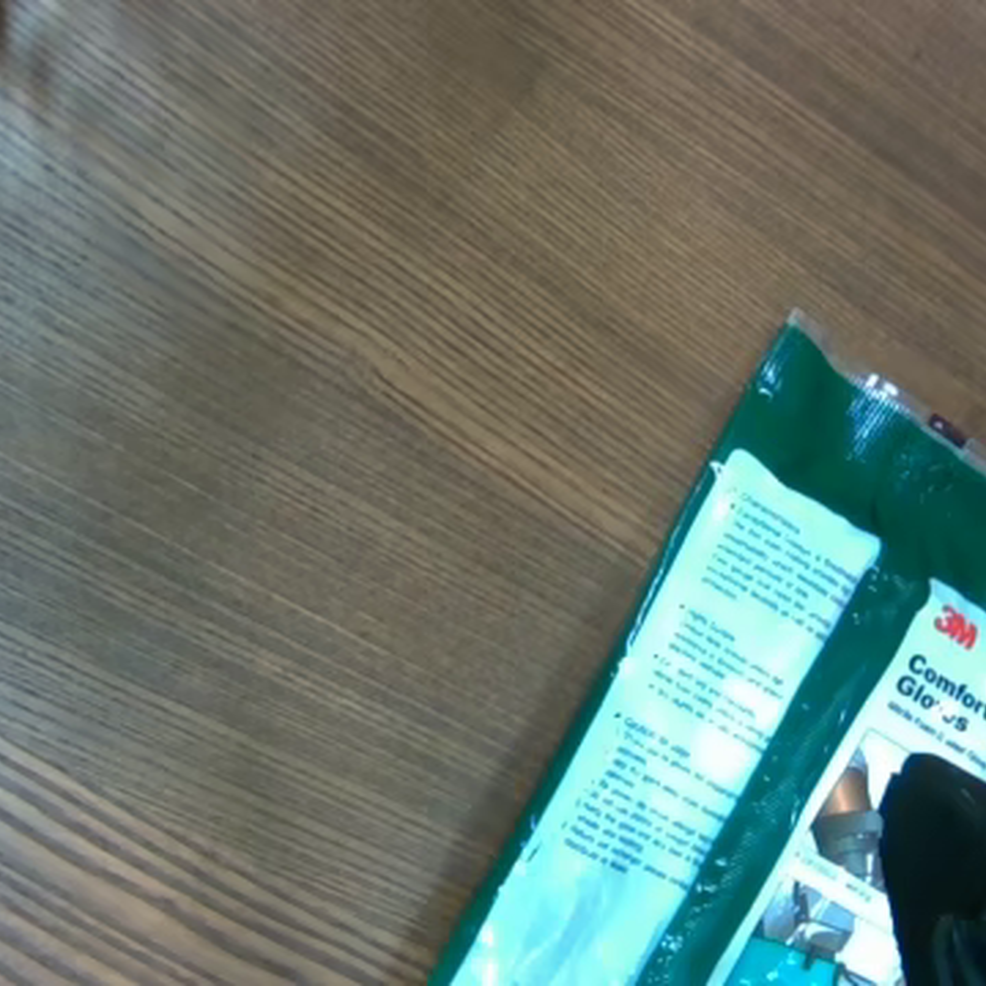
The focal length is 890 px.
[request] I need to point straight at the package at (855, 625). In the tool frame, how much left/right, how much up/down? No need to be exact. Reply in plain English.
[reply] It's 5 inches to the right and 3 inches down in the gripper's frame.
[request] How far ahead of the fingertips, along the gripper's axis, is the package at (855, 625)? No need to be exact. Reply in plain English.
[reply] About 5 inches along the axis.
